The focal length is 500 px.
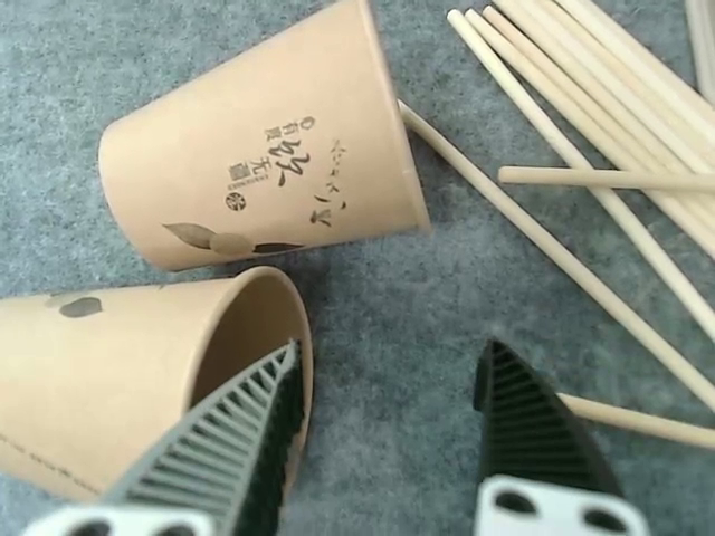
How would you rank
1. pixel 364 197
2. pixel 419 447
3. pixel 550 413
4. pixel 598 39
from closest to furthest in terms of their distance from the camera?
1. pixel 550 413
2. pixel 364 197
3. pixel 419 447
4. pixel 598 39

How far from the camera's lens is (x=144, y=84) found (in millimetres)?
201

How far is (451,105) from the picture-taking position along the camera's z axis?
18.5 centimetres

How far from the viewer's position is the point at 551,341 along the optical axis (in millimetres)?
159

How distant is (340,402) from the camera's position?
0.162 metres

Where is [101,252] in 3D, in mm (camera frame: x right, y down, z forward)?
(-93, -6, 186)

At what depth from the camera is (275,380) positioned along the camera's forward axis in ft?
0.363

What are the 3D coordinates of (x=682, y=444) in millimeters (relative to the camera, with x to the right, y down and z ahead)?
(96, 51, 148)

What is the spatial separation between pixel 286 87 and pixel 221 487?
86 mm

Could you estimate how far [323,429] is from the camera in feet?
0.527

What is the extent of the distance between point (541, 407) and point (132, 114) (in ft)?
0.417

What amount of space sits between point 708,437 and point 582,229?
7.0cm

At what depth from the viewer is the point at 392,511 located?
0.152 m

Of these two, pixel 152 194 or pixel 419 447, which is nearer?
pixel 152 194

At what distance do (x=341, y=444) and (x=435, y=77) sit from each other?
0.134 metres

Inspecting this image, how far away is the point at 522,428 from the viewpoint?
0.097 meters

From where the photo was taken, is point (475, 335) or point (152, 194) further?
point (475, 335)
